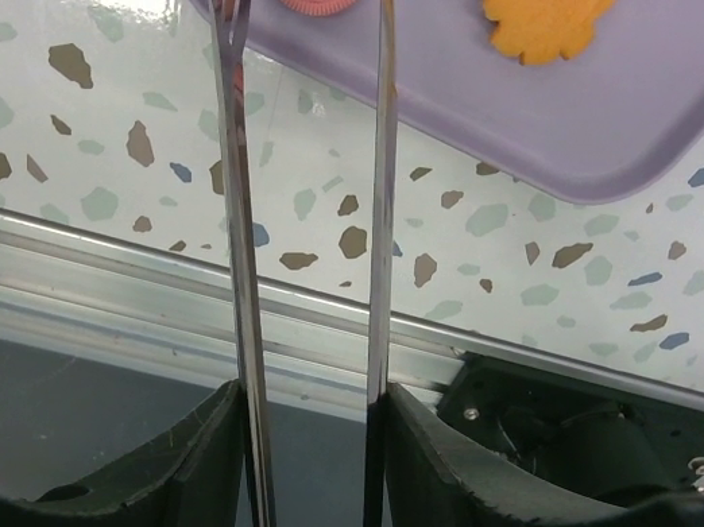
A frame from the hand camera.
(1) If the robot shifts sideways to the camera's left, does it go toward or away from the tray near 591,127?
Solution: Away from
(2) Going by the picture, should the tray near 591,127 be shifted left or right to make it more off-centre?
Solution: Right
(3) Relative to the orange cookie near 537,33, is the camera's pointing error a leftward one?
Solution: Yes
